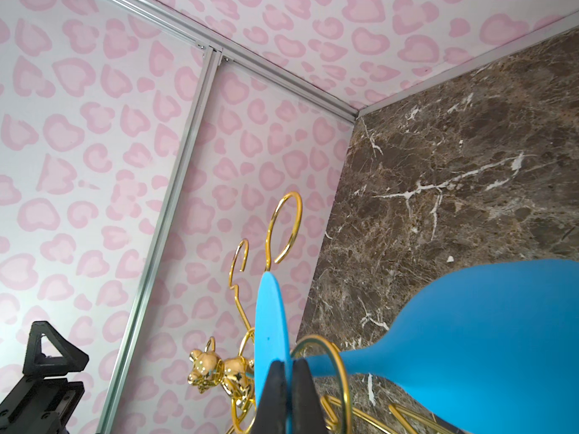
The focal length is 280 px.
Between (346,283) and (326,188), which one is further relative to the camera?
(326,188)

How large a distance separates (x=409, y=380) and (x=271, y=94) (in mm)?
731

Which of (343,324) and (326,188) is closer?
(343,324)

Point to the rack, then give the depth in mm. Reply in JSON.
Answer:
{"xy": [221, 368], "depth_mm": 196}

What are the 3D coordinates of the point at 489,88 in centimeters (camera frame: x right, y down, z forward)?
(29.8, -18.0, 42.5)

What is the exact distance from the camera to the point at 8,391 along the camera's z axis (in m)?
0.59

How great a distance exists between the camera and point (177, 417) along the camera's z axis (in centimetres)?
72.3

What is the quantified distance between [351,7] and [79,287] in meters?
0.76

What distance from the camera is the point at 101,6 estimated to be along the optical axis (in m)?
0.59

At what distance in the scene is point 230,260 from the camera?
0.74m

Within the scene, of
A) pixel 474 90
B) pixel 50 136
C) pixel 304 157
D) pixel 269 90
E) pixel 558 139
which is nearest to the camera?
pixel 558 139

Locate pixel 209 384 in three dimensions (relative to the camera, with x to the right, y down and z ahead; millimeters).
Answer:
(-53, 105, 189)

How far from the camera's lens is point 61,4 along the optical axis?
56.9 cm

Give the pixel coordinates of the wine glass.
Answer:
(541, 355)

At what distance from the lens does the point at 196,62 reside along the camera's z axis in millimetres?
667

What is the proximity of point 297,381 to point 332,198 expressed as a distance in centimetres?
76.5

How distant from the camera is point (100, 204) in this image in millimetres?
624

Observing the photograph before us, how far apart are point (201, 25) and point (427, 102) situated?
20.14 inches

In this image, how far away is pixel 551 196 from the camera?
31.9 cm
